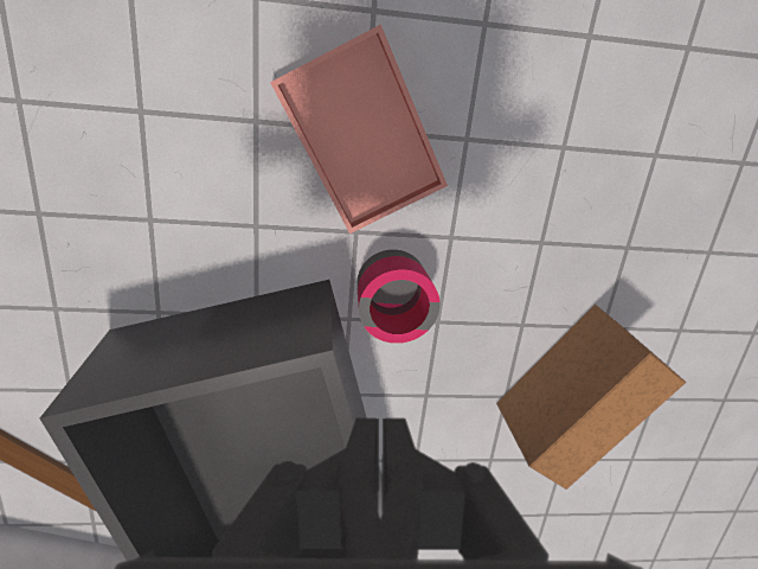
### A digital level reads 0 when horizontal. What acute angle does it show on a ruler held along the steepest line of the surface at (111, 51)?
0°

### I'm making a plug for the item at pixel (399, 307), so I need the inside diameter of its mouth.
28 mm

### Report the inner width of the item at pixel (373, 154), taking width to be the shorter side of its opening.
46 mm

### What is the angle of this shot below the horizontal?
66°

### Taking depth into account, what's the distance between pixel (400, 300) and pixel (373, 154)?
76 mm

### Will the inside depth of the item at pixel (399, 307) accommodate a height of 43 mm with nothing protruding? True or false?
false

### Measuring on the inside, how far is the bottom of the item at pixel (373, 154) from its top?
8 mm

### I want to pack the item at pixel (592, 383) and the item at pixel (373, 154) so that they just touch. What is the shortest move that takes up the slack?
112 mm

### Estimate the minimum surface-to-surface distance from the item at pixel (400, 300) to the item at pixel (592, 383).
80 mm

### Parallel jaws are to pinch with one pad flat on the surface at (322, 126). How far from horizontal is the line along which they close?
90°

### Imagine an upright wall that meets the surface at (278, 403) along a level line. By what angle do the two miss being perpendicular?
0°

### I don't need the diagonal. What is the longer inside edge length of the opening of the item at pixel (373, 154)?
68 mm

